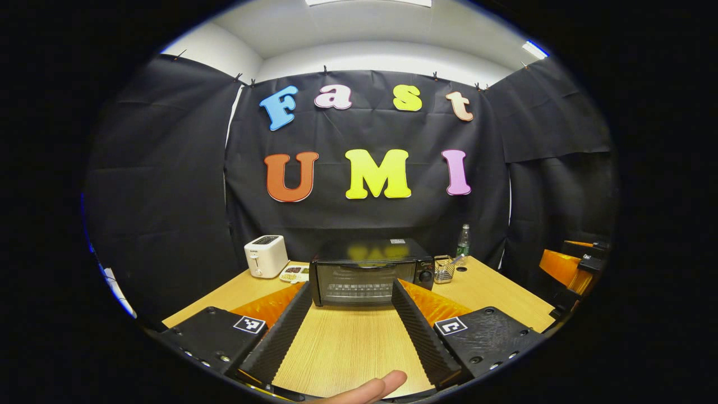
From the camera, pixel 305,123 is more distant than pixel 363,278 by 467 mm.
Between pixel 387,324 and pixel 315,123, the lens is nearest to pixel 387,324.
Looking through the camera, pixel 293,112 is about 882 mm away.
